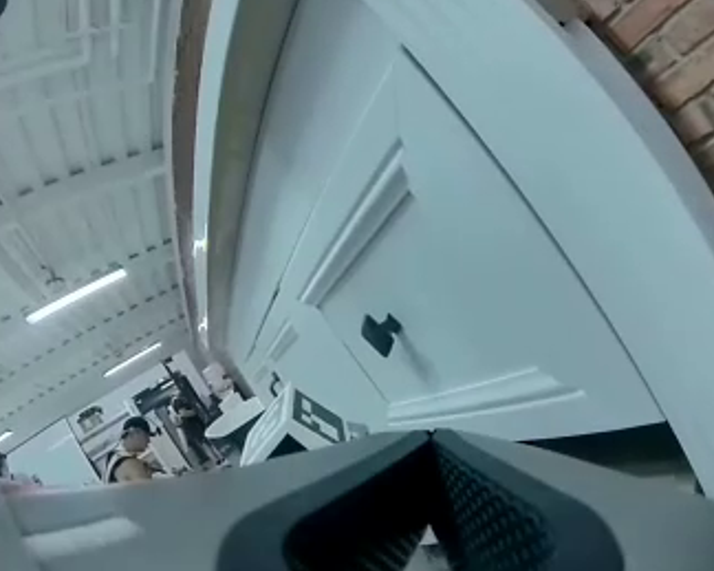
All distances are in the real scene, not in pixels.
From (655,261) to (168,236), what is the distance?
466.6 cm

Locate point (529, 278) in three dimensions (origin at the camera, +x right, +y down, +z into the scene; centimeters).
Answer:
(7.9, -0.3, 13.9)

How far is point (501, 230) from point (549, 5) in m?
0.383

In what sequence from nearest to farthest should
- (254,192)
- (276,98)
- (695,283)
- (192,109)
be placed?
1. (695,283)
2. (276,98)
3. (254,192)
4. (192,109)

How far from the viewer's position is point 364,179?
7.63 inches

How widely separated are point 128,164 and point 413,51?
3.467 metres

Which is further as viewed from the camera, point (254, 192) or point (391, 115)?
point (254, 192)

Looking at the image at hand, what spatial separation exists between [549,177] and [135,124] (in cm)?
329.2

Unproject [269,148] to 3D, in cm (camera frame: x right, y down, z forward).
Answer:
(-7.7, -11.5, 27.5)

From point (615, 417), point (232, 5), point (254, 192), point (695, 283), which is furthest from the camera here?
point (254, 192)

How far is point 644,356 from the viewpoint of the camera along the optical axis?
0.350 feet

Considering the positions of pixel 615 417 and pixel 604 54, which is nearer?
pixel 615 417

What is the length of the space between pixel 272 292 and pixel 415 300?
0.834 feet

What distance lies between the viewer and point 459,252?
6.53 inches

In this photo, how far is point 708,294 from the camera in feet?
0.256

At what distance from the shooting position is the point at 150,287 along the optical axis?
14.564 ft

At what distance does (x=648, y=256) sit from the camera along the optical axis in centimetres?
9.2

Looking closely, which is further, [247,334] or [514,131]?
[247,334]

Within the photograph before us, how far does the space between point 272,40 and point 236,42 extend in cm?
2.4

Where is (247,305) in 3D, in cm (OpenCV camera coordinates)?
(-17.8, 3.2, 54.7)

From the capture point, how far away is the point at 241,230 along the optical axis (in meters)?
0.416

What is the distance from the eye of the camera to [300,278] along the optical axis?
32.9 centimetres

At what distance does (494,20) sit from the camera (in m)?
0.098
